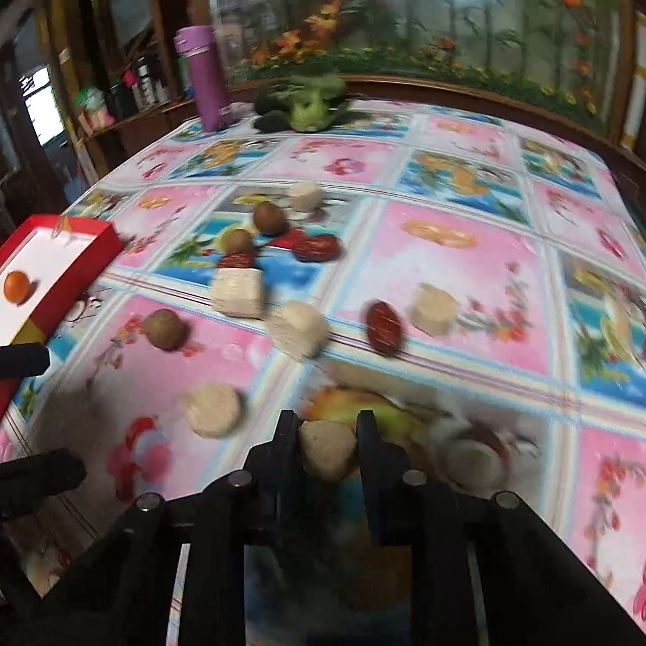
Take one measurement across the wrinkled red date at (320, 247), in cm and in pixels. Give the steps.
Real span ≈ 2.9 cm
Opposite edges: (293, 254), (339, 244)
Span in pixels = sqrt((339 - 293)^2 + (254 - 244)^2) = 47 px
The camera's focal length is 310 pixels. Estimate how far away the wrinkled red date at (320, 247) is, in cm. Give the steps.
Depth = focal length * real span / span in pixels = 310 * 2.9 / 47 = 19.1 cm
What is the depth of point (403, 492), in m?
0.07
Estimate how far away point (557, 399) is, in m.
0.12
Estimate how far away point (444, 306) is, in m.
0.14
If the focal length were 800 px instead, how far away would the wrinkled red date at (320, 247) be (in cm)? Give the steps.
Depth = focal length * real span / span in pixels = 800 * 2.9 / 47 = 49.4 cm
